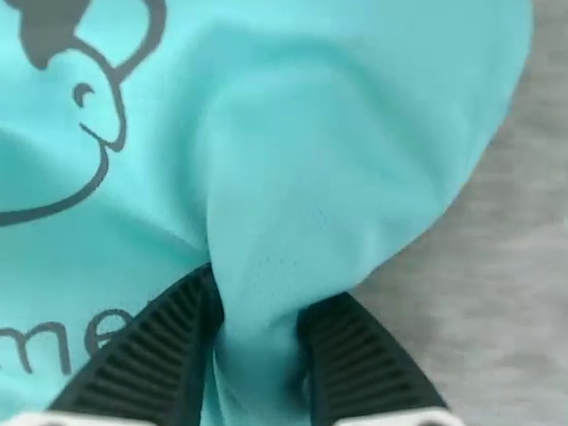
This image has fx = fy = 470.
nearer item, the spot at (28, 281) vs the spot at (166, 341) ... The spot at (166, 341).
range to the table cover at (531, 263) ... 0.16 metres.
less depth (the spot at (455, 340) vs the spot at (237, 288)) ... The spot at (237, 288).
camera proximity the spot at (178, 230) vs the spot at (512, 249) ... The spot at (178, 230).
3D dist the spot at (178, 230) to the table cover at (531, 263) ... 0.12 metres.
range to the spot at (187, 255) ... 0.14 metres.
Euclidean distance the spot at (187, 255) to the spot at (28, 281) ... 0.05 metres.
